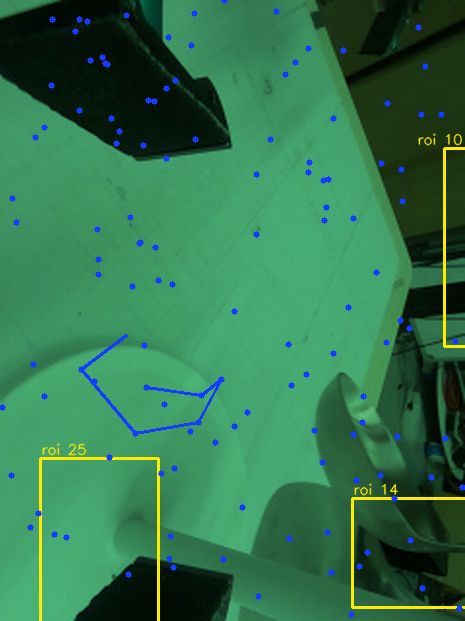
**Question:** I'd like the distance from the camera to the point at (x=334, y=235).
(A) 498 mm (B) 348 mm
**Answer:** (A) 498 mm

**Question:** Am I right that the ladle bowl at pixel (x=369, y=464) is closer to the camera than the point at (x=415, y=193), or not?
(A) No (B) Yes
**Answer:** (B) Yes

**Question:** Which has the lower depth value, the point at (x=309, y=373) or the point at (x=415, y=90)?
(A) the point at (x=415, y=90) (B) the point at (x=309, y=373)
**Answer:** (B) the point at (x=309, y=373)

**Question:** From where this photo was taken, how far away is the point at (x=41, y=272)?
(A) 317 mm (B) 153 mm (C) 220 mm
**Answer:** (C) 220 mm

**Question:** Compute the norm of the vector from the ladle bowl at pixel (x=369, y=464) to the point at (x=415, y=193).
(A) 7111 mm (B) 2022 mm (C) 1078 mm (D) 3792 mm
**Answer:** (B) 2022 mm

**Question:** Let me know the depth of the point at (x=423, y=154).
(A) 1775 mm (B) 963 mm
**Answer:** (A) 1775 mm

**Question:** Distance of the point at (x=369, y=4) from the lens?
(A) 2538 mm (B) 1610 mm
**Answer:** (B) 1610 mm

